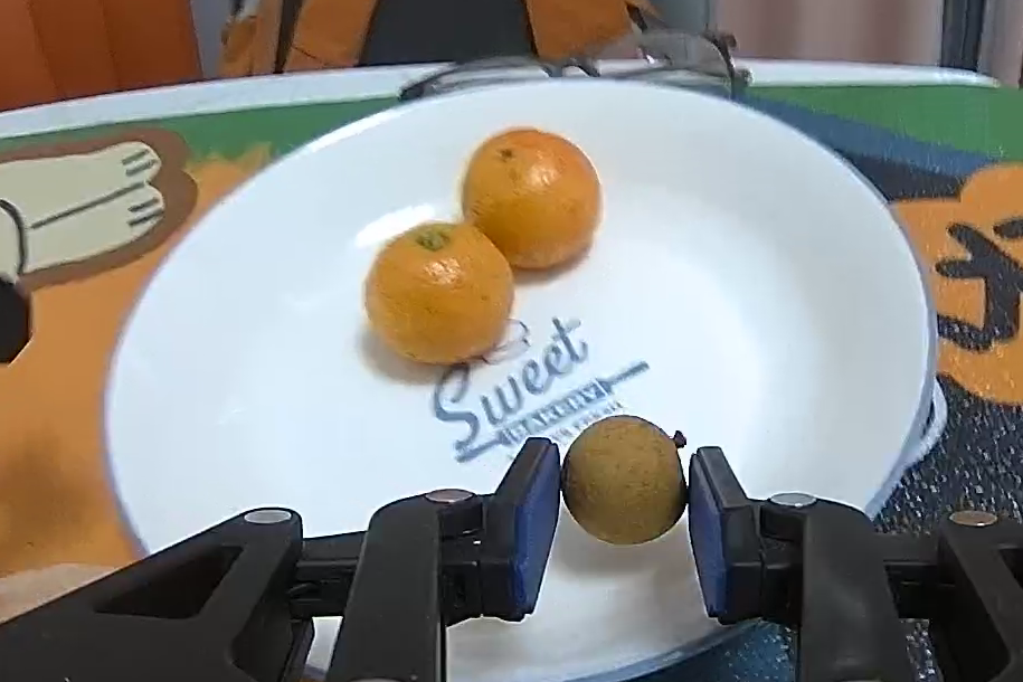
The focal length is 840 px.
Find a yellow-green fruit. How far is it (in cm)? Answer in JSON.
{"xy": [618, 479], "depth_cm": 12.9}
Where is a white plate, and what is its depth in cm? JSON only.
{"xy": [749, 306], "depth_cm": 22.7}
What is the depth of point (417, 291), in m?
0.208
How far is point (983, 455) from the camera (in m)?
0.195
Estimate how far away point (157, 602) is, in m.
0.072
